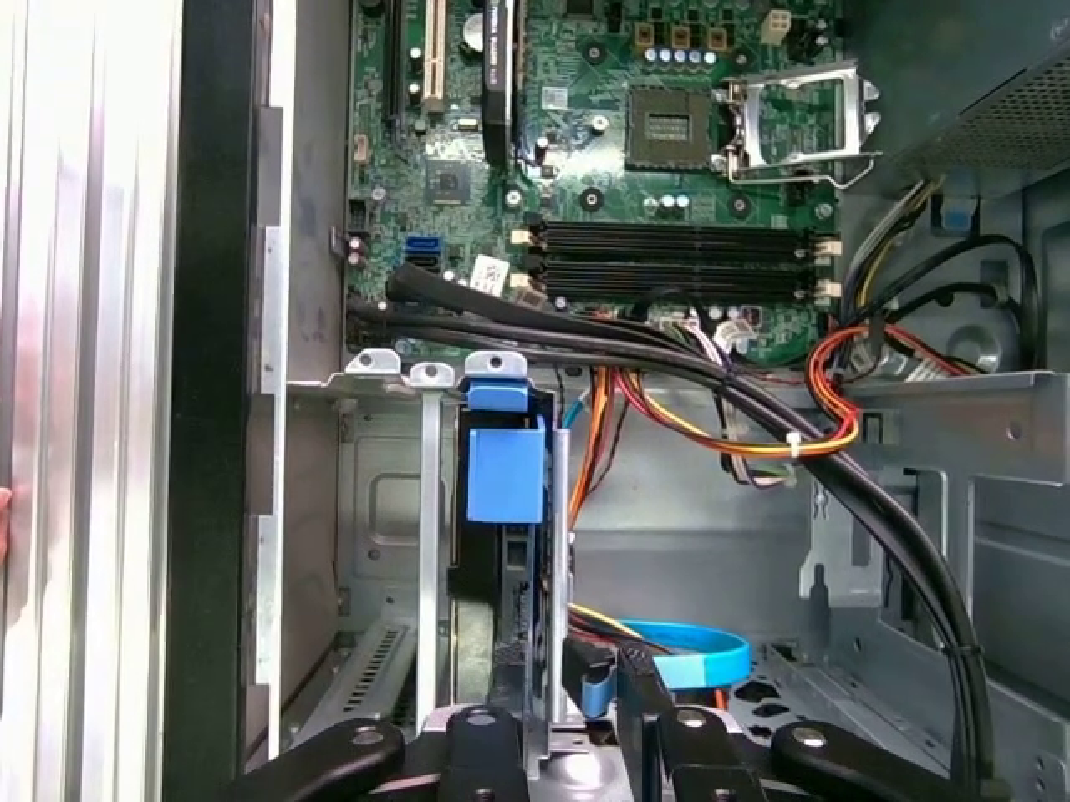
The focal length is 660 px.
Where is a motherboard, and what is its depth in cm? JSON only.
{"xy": [537, 141], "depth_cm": 32.1}
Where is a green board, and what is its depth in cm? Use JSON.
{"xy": [398, 196], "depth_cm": 32.5}
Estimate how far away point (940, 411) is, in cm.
25.1
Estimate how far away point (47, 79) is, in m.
0.33
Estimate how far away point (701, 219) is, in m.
0.33
